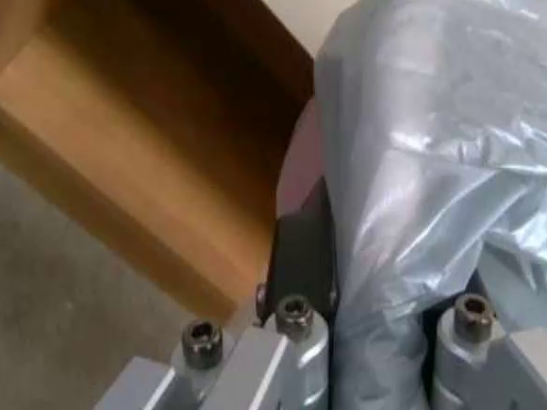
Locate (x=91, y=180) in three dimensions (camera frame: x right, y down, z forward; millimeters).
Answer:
(-158, -16, 421)

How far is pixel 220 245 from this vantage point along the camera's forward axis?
486 millimetres

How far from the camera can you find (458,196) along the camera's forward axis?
0.098m

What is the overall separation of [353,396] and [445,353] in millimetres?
19

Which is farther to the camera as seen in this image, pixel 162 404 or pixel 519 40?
pixel 519 40

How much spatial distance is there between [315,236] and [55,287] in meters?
0.384

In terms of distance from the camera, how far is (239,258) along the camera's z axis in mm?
494

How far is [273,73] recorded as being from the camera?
666 millimetres

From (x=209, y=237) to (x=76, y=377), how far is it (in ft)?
0.496

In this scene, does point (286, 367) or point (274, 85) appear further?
point (274, 85)

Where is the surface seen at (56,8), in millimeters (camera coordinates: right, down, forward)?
(-205, -140, 456)

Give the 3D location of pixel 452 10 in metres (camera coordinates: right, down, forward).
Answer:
(0.044, -0.036, 0.110)

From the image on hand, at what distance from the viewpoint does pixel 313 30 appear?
0.296m

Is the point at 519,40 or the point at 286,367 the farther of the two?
the point at 519,40

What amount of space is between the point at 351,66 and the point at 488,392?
0.061 m

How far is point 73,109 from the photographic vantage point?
0.437 metres

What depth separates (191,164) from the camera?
1.655 feet

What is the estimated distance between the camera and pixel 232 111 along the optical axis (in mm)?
579

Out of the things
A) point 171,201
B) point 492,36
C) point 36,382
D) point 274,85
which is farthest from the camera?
point 274,85

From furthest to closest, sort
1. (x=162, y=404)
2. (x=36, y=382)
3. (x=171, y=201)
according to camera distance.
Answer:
1. (x=171, y=201)
2. (x=36, y=382)
3. (x=162, y=404)

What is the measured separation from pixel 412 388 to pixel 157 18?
0.529 meters

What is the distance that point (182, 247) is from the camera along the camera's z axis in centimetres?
45.5

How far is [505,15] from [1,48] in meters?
0.379
